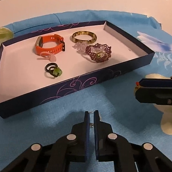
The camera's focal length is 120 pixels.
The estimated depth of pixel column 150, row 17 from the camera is 44.4 cm.
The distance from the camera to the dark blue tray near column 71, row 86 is 15.0 cm.
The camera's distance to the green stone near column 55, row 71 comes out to 17.8 cm.
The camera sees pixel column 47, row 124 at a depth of 13.1 cm.
